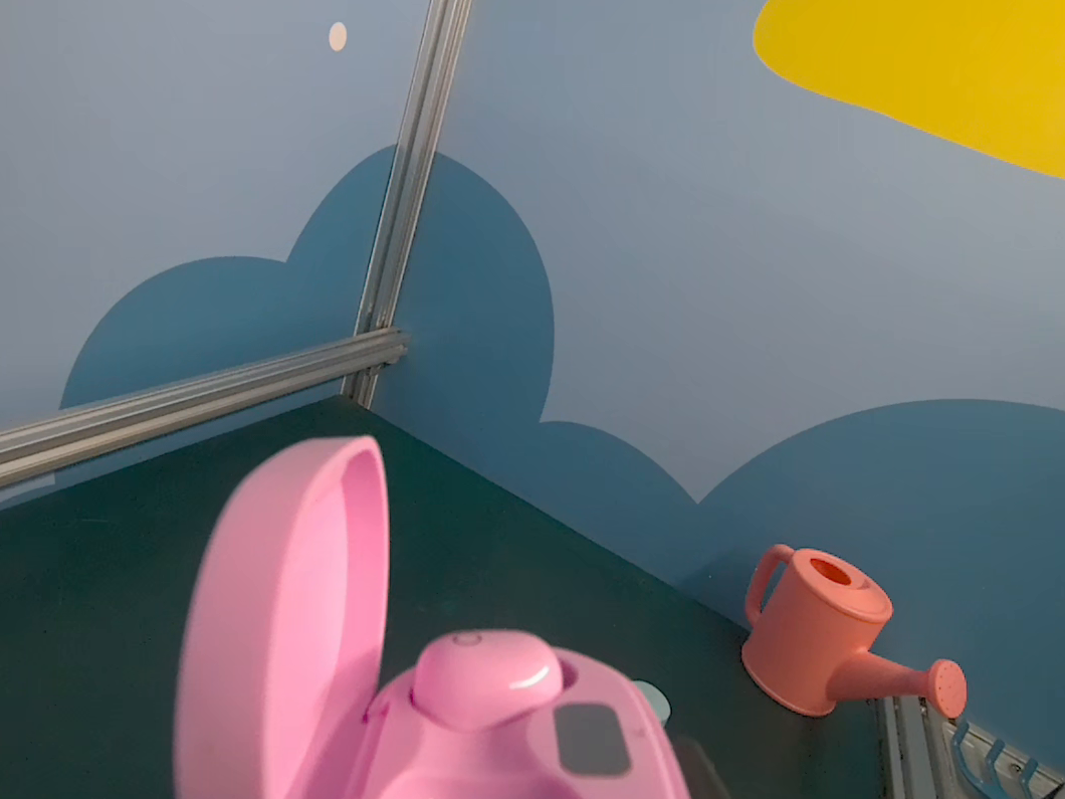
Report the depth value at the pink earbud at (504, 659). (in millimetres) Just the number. 88
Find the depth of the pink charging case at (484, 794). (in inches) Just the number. 3.0
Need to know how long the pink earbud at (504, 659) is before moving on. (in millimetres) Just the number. 19
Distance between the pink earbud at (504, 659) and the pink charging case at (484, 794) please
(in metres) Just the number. 0.016
